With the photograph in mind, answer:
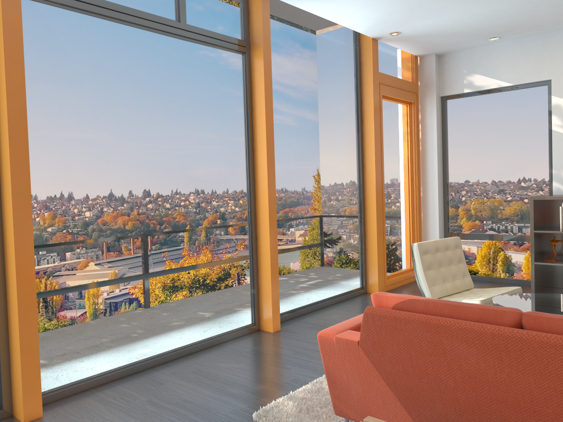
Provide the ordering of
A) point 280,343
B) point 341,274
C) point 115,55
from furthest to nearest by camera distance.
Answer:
point 341,274 > point 280,343 > point 115,55

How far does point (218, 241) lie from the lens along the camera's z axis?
4324 millimetres

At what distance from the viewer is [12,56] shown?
2861 mm

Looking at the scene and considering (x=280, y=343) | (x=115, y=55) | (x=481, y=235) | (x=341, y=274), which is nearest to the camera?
(x=115, y=55)

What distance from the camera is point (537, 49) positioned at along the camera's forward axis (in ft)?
19.8

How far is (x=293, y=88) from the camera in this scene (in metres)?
5.11

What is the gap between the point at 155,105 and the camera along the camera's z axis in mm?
3835

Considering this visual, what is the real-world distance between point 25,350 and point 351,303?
357 centimetres

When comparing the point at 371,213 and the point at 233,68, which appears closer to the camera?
the point at 233,68

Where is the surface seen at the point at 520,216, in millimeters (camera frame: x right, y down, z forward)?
(3105, 123, 6338)

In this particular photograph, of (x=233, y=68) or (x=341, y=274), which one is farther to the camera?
(x=341, y=274)

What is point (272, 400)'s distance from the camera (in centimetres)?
311

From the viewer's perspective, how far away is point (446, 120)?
691 centimetres

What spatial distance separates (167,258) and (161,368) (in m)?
0.84

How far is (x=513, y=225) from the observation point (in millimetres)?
6397

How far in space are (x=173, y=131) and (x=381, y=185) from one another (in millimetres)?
3043

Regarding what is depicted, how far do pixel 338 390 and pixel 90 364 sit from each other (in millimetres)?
1923

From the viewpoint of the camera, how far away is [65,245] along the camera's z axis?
3293 mm

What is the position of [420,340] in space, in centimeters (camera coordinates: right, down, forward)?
(58, 56, 203)

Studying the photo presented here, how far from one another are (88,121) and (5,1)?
0.87 metres

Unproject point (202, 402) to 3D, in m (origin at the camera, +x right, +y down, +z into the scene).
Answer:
(-0.50, 1.25, 3.11)

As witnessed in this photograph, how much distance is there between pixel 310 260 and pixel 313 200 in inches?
26.1

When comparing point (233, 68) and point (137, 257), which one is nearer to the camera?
point (137, 257)
